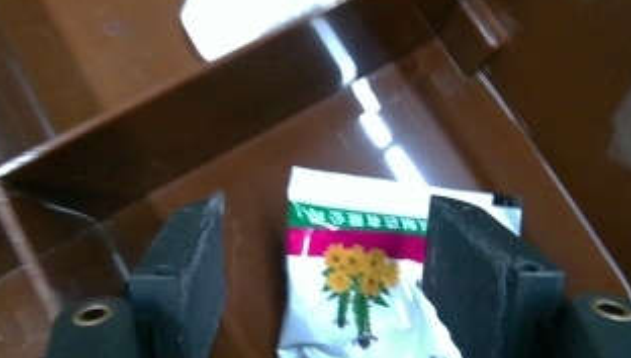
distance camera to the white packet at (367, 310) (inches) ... 4.4
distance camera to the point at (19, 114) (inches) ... 4.2
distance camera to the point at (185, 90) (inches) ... 3.2
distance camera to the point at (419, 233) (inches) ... 4.6
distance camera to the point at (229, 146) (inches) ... 4.8
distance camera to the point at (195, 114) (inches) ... 3.7
